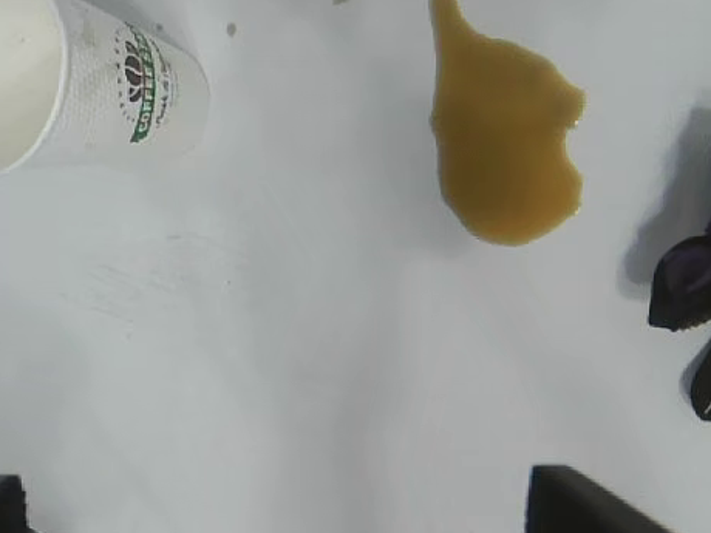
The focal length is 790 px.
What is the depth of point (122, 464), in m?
0.439
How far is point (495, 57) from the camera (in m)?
0.322
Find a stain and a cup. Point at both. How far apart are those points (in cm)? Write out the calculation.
Stain: at (506, 110), depth ~ 32.2 cm
Cup: at (31, 79), depth ~ 34.0 cm
Gap across the image ~ 19.7 cm
Depth gap = 34.0 - 32.2 = 1.8 cm
Total distance = sqrt(gap across the image**2 + depth gap**2) = sqrt(19.7**2 + 1.8**2) = 19.8 cm
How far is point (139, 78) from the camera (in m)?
0.325
